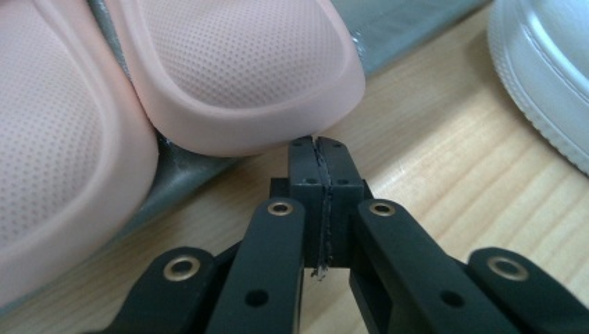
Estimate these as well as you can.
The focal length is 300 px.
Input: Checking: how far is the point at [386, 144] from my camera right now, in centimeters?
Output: Looks like 14.3 cm.
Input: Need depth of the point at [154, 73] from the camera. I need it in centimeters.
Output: 11.1 cm from the camera.
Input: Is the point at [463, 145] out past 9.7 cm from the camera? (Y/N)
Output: Y
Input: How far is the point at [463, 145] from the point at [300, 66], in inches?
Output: They're about 3.6 in apart.
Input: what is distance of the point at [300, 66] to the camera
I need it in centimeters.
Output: About 11.2 cm.
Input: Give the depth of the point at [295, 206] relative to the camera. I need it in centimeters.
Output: Estimated at 7.3 cm.
